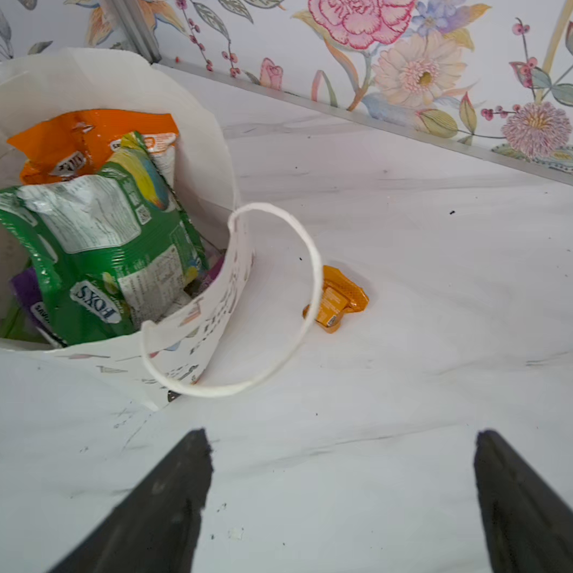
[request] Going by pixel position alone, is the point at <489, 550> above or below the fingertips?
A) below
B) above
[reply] A
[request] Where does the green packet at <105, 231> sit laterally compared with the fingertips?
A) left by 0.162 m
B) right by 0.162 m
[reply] A
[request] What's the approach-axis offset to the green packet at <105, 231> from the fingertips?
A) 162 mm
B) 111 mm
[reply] A
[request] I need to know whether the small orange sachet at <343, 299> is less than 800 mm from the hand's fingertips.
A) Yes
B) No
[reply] A
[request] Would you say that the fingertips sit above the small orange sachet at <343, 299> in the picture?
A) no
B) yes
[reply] A
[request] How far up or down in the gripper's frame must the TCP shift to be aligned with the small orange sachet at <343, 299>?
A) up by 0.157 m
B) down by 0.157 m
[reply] B
